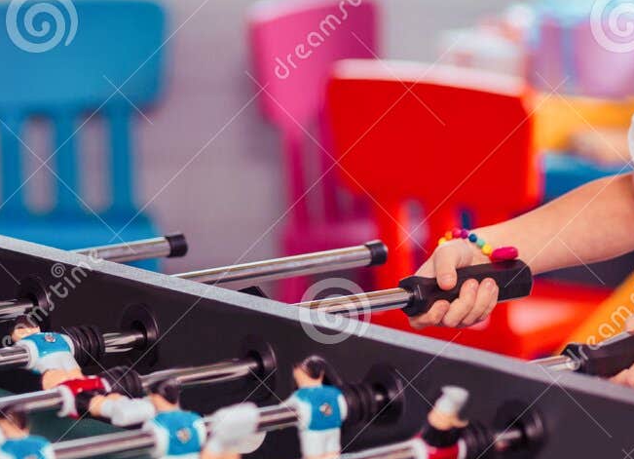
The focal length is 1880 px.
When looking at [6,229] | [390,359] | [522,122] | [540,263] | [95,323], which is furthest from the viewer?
[6,229]

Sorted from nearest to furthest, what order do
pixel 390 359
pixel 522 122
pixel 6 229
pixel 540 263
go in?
1. pixel 390 359
2. pixel 540 263
3. pixel 522 122
4. pixel 6 229

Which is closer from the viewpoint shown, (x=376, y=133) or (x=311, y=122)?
(x=376, y=133)

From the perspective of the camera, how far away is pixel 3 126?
4439 mm

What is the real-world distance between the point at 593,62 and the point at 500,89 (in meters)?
0.69

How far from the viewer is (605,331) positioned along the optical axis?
2.63 metres

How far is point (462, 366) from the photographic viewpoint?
1.33 meters

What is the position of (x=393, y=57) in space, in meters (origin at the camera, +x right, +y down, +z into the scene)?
(0.19, -0.42, 4.65)

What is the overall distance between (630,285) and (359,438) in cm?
152

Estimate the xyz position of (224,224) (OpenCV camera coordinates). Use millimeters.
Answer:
(-223, -12, 4600)

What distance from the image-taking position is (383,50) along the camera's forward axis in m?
4.61

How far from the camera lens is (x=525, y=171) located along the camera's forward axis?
2.97 m

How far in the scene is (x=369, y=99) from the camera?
3.17 metres

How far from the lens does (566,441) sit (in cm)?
125

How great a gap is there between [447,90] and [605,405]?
6.07ft

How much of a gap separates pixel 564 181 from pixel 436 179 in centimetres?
33

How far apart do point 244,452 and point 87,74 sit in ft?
10.2

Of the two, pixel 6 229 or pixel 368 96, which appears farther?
pixel 6 229

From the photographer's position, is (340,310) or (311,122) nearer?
(340,310)

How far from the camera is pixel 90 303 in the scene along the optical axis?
1649 mm

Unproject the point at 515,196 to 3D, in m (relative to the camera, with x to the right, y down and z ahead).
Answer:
(0.32, -0.05, 2.98)

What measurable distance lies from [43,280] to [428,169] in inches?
58.5

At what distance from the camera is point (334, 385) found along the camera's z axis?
1393mm
